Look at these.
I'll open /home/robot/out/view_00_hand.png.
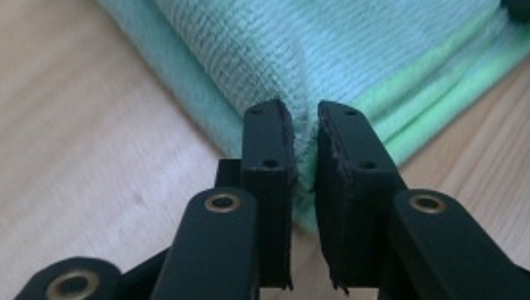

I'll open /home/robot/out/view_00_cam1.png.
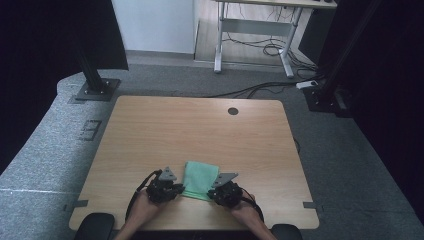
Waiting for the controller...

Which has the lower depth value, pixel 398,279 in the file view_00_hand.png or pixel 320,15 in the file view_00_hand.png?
pixel 398,279 in the file view_00_hand.png
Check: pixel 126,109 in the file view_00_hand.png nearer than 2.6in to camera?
nope
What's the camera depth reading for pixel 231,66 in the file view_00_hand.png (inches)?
roughly 4.1in
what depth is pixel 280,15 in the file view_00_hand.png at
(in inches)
roughly 4.1in
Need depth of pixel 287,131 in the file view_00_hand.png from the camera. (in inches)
roughly 3.5in
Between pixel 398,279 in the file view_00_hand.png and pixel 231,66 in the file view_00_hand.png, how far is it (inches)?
roughly 2.4in
